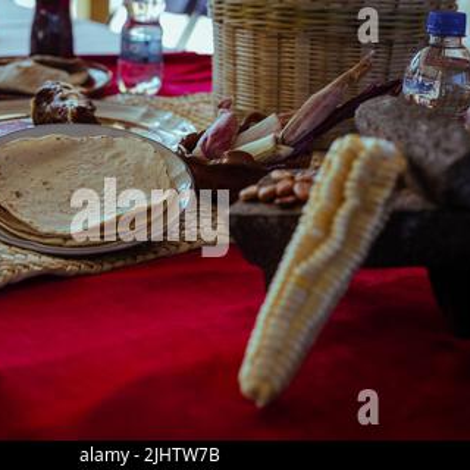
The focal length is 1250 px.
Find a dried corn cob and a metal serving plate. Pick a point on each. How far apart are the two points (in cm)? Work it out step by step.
Dried corn cob: pixel (319, 259), depth ~ 81.8 cm
Metal serving plate: pixel (53, 129), depth ~ 117.5 cm
Difference across the image ~ 23.2 cm
Depth difference = 117.5 - 81.8 = 35.7 cm
Total distance = sqrt(difference across the image**2 + depth difference**2) = sqrt(23.2**2 + 35.7**2) = 42.6 cm
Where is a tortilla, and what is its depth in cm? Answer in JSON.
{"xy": [55, 178], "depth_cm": 110.0}
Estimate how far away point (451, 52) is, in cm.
117.7
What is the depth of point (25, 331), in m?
0.930
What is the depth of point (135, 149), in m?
1.139
